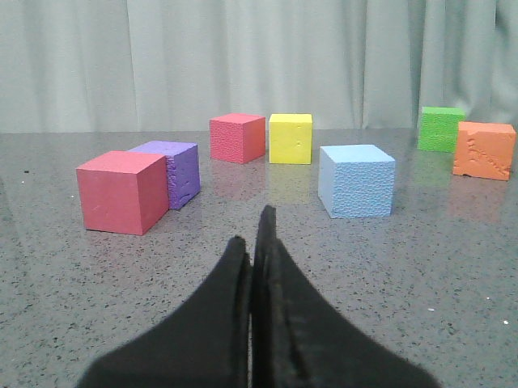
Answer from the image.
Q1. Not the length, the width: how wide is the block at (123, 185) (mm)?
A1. 79

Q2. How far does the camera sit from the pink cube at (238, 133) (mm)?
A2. 560

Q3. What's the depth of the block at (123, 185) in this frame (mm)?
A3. 352

